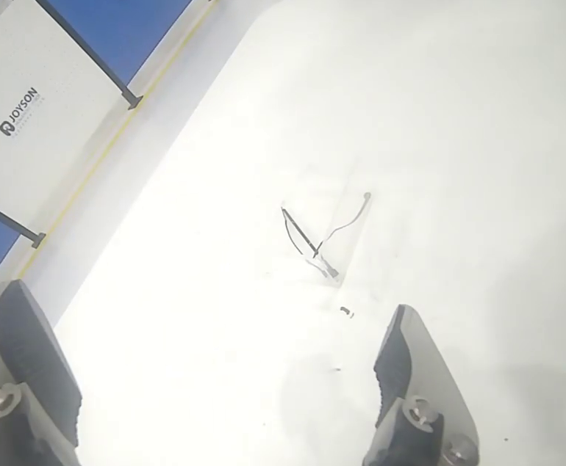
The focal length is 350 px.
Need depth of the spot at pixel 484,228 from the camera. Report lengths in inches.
Roughly 10.0 inches.
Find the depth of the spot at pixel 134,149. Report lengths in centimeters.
Roughly 259.7 centimeters.
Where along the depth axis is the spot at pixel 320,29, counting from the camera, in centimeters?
Roughly 53.6 centimeters.
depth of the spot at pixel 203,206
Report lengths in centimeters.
Roughly 43.1 centimeters.
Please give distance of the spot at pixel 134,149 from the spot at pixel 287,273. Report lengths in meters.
Roughly 2.627 meters.
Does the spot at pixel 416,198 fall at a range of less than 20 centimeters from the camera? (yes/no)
No.
